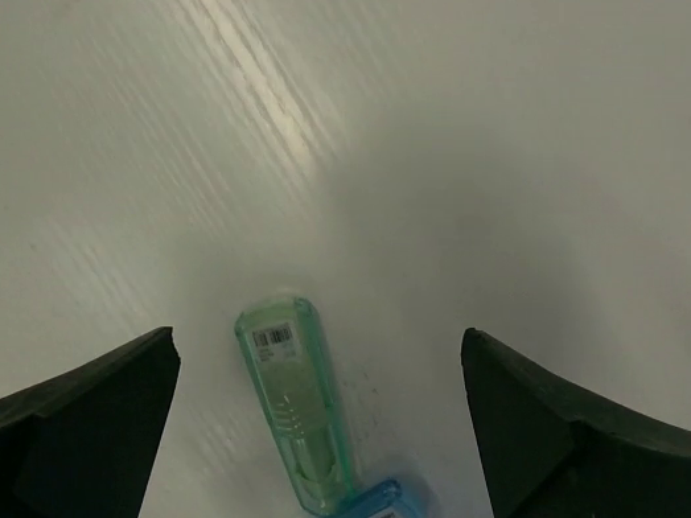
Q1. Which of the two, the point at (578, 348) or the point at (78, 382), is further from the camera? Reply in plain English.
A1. Given the point at (578, 348) and the point at (78, 382), the farther one from the lens is the point at (578, 348).

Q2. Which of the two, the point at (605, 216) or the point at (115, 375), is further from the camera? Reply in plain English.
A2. Of the point at (605, 216) and the point at (115, 375), the one sitting further away is the point at (605, 216).

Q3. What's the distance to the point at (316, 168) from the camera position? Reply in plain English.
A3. In camera coordinates, the point at (316, 168) has a depth of 180mm.

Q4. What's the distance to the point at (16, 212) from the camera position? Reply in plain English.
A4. In camera coordinates, the point at (16, 212) has a depth of 183mm.

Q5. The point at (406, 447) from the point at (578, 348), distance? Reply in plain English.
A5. In the real scene, the point at (406, 447) and the point at (578, 348) are separated by 74mm, point to point.

